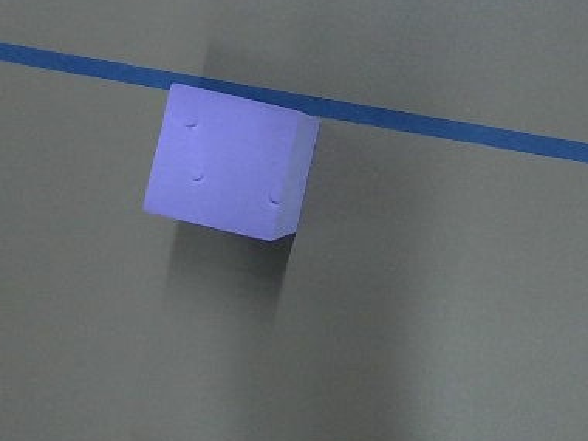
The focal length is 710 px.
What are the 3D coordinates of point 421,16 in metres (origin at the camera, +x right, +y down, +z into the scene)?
(0.067, -0.107, 0.365)

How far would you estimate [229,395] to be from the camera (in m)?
0.393

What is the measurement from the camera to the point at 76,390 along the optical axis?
0.408 m

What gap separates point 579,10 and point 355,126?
0.432ft

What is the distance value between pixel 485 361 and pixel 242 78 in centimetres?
19.6

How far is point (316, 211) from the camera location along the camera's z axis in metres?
0.380

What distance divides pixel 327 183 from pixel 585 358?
0.528 feet

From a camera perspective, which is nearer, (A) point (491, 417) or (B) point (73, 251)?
(A) point (491, 417)

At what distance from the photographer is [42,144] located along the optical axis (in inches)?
15.95

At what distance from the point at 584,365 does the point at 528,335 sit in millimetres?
32

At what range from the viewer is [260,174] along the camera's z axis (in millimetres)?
323

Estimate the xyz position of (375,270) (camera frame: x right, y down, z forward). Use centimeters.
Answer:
(4.3, 2.6, 37.6)

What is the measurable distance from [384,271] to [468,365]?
6.5 cm

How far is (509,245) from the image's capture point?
14.28 inches

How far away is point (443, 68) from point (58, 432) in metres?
0.284

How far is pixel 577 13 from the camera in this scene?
0.350m

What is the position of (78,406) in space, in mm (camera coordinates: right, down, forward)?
(-115, 99, 408)

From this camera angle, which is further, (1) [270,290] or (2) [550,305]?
(1) [270,290]

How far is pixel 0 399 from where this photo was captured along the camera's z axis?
416 mm

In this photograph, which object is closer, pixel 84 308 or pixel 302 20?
pixel 302 20

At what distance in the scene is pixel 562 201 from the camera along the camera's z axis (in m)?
0.357
